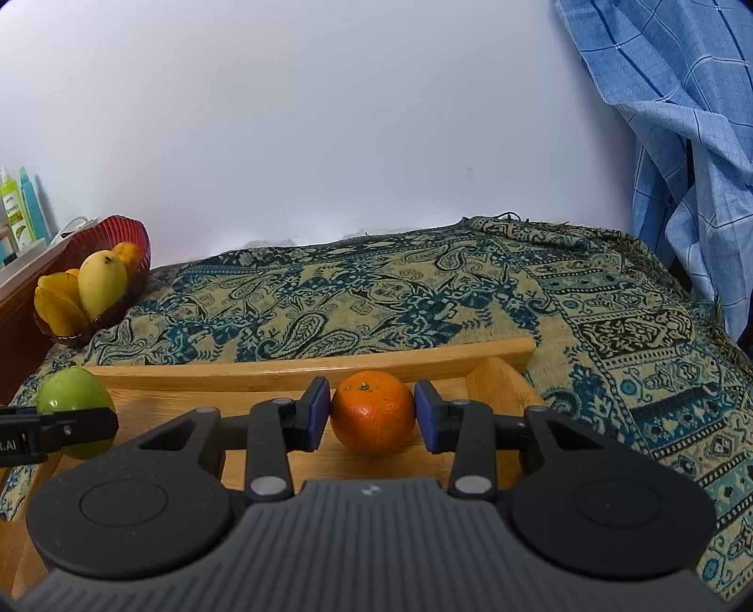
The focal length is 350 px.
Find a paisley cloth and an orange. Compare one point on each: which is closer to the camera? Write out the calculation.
Paisley cloth: at (639, 362), depth ≈ 19.1 cm
Orange: at (372, 411), depth ≈ 13.4 cm
Comparison: 13.4 < 19.1
Answer: orange
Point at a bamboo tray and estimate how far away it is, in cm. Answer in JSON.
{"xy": [150, 396], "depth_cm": 22.0}
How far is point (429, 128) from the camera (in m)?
0.464
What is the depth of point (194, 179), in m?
0.514
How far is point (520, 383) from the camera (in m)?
0.160
